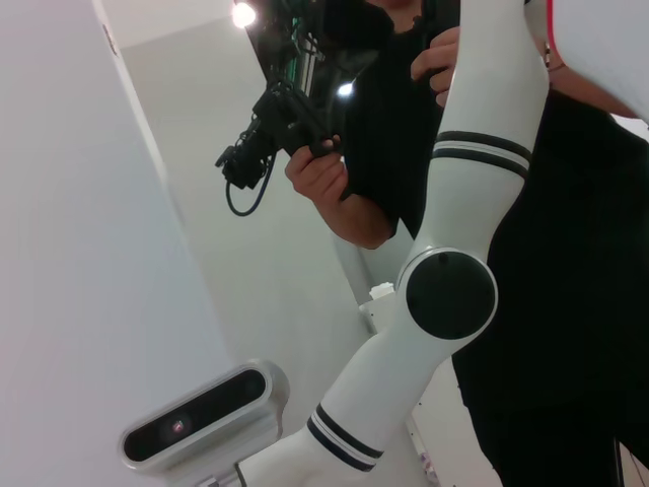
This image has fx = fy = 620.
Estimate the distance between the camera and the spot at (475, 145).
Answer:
about 43.0cm
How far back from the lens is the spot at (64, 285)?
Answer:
about 73.0cm
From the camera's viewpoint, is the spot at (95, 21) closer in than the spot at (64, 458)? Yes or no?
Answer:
no
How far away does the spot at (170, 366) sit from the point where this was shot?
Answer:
about 73.1cm
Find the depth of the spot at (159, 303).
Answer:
about 74.5cm
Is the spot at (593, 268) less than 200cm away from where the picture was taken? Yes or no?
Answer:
yes
